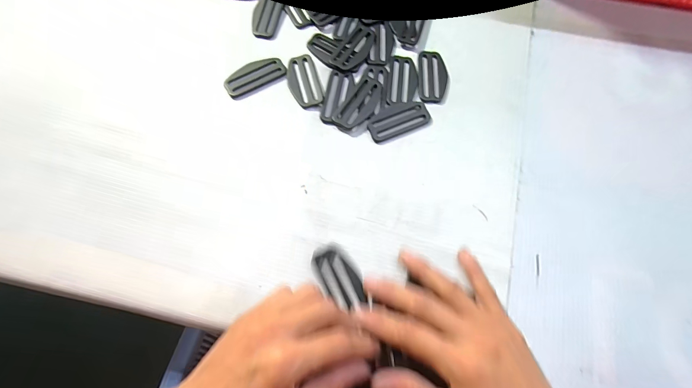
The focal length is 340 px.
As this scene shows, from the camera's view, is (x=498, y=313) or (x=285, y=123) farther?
(x=285, y=123)

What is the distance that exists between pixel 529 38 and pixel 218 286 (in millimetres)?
386

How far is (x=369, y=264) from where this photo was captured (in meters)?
0.27

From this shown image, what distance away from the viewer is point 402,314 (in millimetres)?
232

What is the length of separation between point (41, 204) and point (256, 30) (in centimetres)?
24.8

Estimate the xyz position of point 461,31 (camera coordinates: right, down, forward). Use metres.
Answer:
(0.123, -0.174, 0.360)

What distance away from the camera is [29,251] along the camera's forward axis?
26.6cm

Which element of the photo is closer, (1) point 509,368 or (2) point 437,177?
(1) point 509,368

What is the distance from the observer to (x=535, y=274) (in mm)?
268

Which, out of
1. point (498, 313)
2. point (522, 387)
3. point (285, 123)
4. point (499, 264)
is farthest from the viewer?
point (285, 123)

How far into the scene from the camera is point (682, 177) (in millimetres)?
303

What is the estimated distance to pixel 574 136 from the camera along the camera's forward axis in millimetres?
315

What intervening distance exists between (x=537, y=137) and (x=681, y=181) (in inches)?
5.07

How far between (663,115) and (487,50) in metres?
0.18

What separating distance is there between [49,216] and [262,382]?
235mm

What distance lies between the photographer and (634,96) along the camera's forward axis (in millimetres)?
332

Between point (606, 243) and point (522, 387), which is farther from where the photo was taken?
point (606, 243)

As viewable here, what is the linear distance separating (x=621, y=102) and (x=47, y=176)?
52.8 centimetres

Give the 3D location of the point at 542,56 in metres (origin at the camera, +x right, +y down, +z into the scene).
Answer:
(0.202, -0.141, 0.347)

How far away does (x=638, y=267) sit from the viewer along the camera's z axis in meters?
0.27

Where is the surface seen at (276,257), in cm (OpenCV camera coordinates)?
(-5.5, 5.0, 26.7)

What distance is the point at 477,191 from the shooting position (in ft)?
0.96

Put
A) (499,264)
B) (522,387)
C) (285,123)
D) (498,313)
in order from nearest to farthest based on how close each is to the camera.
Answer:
(522,387), (498,313), (499,264), (285,123)
